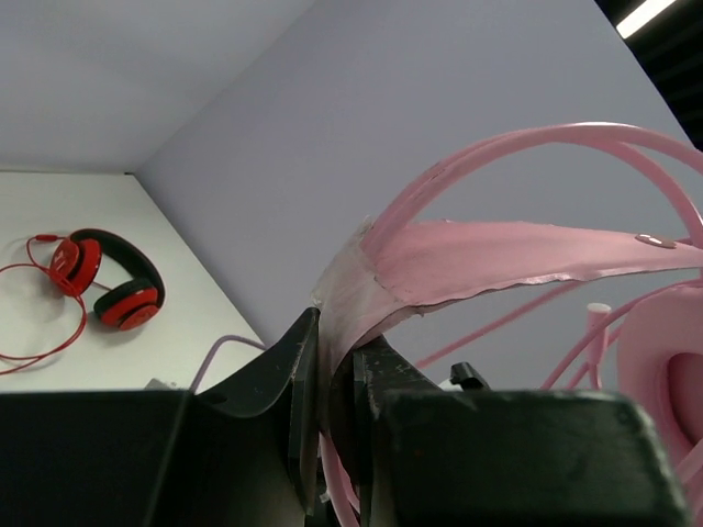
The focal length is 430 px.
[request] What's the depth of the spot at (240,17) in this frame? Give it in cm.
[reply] About 73 cm from the camera.
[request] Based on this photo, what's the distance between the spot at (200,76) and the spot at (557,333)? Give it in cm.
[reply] Around 86 cm.
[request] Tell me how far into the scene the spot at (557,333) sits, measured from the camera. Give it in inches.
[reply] About 34 in.
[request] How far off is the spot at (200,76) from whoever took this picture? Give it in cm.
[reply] 81 cm from the camera.
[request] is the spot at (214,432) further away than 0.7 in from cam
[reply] yes
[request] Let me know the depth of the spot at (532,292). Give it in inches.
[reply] That's 33 in.
